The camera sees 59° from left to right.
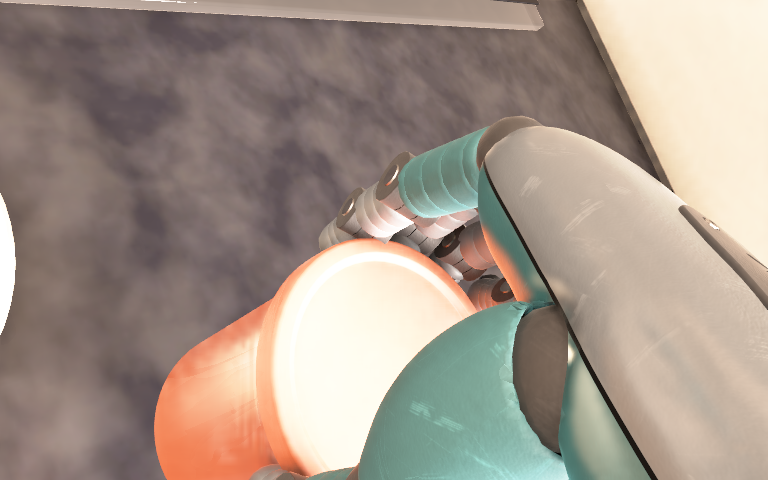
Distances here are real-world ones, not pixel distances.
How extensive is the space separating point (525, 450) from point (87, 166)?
0.281 metres

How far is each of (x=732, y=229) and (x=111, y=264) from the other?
0.565m

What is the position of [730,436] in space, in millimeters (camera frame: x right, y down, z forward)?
(37, 21, 72)

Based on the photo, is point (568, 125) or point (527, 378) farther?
point (568, 125)

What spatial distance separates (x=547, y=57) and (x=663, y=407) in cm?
60.2

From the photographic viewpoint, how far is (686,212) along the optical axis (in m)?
0.107

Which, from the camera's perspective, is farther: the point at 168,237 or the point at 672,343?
the point at 168,237

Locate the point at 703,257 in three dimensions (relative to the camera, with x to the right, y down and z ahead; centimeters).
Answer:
(4.5, 0.2, 9.5)

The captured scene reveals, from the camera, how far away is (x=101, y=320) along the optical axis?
0.297 metres

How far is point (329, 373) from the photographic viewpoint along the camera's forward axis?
0.178 m

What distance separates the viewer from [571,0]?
0.712m

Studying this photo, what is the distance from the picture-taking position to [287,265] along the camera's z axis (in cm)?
36.8

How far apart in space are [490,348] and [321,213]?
303mm

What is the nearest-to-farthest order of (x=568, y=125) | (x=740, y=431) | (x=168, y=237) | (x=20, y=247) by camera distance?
(x=740, y=431)
(x=20, y=247)
(x=168, y=237)
(x=568, y=125)

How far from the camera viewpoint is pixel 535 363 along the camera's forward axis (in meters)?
0.096

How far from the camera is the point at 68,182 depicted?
310 mm

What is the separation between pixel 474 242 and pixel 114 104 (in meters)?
0.220

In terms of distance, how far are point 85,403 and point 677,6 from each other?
612mm

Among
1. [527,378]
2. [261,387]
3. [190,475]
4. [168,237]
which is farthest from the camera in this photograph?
[168,237]

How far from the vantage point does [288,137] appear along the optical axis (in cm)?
40.2

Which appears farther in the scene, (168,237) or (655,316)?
(168,237)

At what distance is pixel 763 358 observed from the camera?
7.9 cm

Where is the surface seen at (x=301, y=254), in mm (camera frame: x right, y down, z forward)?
(-46, 8, 377)
